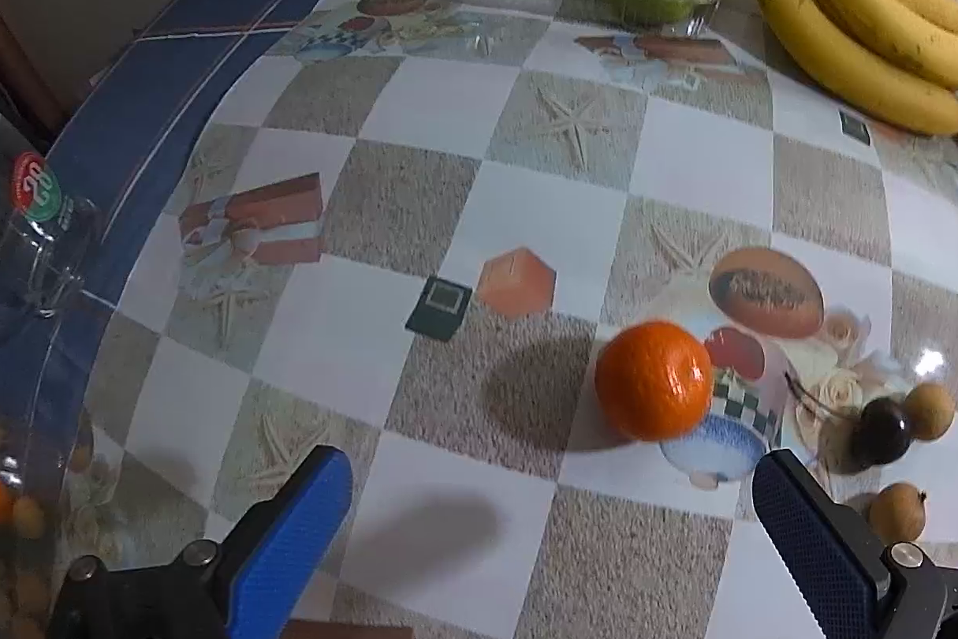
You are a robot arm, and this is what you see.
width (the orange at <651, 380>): 0.038 m.
